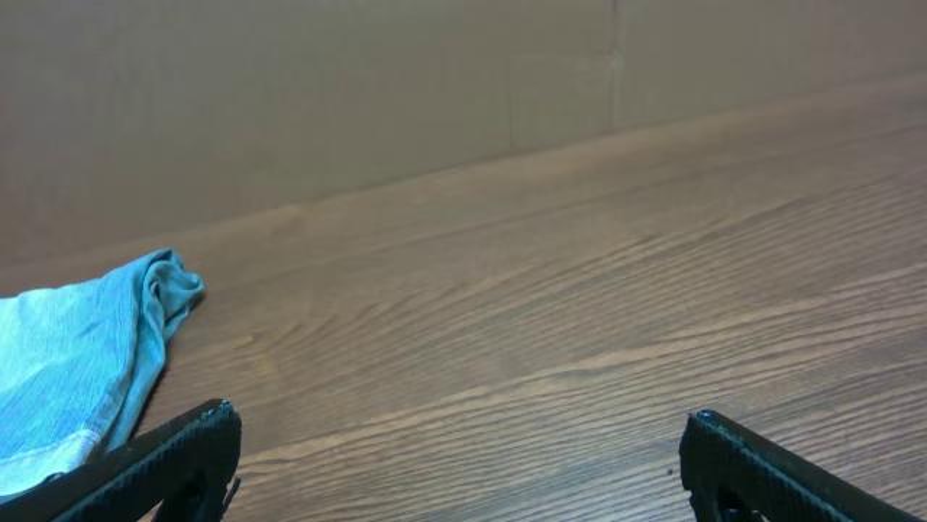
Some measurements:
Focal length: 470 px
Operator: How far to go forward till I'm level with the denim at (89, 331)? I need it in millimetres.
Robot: 239
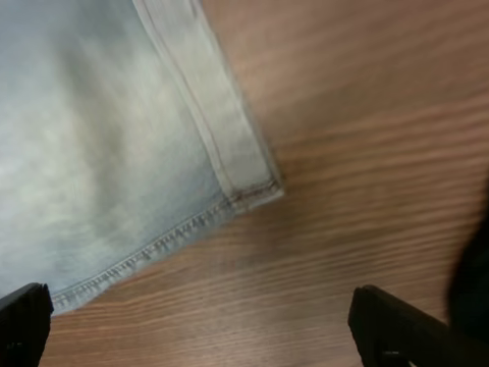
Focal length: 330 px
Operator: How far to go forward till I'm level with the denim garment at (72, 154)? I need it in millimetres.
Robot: 158
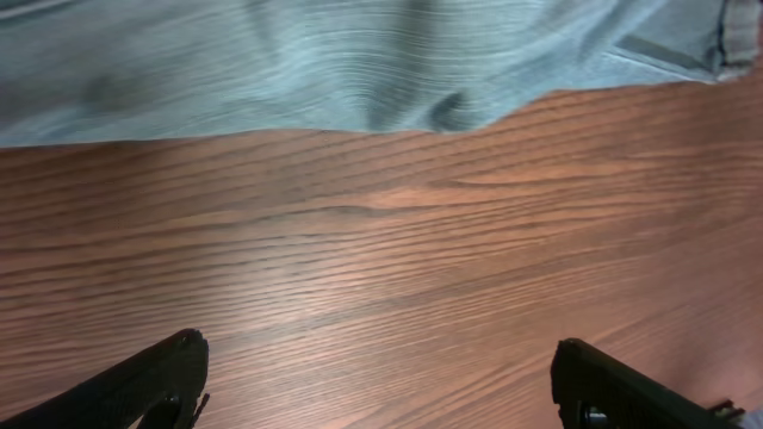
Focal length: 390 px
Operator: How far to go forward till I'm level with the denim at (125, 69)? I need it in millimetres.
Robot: 91
